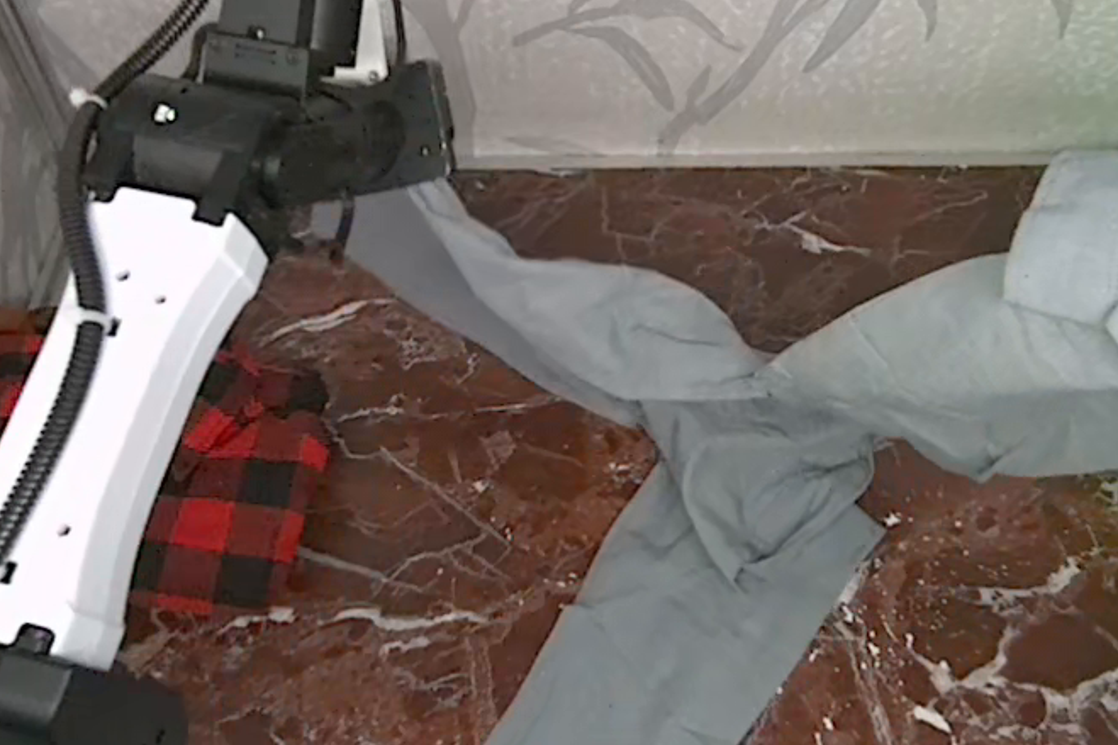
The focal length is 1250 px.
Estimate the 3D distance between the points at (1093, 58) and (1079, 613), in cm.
55.0
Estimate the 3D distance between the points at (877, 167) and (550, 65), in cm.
34.3
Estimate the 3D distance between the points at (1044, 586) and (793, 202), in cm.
43.6
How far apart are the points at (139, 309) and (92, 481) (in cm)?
6.8
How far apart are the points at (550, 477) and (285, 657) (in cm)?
24.7
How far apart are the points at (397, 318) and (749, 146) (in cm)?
40.9
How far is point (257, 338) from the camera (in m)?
1.12
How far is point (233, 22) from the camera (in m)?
0.57
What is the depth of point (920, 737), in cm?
88.9
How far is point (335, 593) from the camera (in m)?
0.96
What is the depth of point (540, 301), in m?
0.82
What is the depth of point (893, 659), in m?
0.92
